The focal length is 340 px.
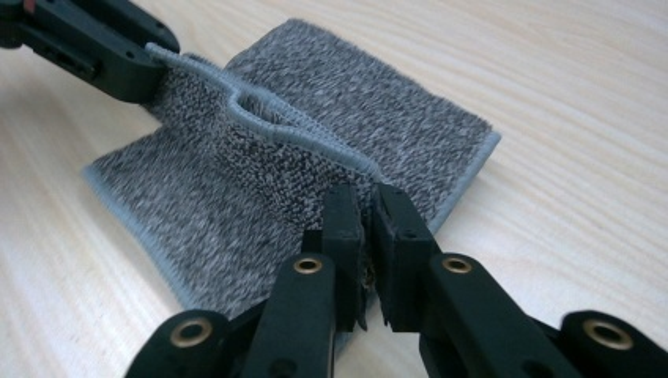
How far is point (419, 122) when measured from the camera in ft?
0.545

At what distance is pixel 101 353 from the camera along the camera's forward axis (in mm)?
128

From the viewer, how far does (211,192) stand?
0.458 ft

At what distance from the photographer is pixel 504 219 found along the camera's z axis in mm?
158

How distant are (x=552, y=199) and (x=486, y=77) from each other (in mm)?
89

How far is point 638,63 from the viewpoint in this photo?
0.218 m

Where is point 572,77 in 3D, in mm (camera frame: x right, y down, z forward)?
(150, -70, 212)

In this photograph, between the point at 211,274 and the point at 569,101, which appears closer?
the point at 211,274

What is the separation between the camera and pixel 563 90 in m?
0.206

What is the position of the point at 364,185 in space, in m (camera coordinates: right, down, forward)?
(0.010, -0.001, 0.103)

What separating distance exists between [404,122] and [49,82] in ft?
0.721

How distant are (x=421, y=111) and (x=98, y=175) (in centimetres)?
15.5

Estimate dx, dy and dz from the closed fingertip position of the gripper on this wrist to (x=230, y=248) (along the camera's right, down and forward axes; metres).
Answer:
(-0.046, 0.013, 0.011)

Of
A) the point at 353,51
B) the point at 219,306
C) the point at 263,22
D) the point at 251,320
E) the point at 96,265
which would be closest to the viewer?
the point at 251,320

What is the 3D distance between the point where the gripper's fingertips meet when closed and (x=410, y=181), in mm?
45

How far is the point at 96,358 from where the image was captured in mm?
127

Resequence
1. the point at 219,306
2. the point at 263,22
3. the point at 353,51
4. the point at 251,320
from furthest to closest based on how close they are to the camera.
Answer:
the point at 263,22 > the point at 353,51 > the point at 219,306 > the point at 251,320

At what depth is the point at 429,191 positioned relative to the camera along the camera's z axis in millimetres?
144

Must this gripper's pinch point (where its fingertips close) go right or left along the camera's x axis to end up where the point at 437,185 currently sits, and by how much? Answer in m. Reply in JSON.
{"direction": "right", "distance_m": 0.036}

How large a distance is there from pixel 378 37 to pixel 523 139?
118mm

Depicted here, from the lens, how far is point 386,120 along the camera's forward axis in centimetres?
16.7

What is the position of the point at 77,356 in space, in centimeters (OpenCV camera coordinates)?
(-9.5, 6.3, 12.7)

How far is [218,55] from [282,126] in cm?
15.1

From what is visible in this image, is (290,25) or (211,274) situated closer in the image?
(211,274)

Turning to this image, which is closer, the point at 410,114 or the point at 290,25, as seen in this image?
the point at 410,114

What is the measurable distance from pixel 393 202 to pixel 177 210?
0.304 ft

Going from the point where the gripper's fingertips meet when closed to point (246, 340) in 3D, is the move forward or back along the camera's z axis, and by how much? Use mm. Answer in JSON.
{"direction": "back", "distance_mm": 50}
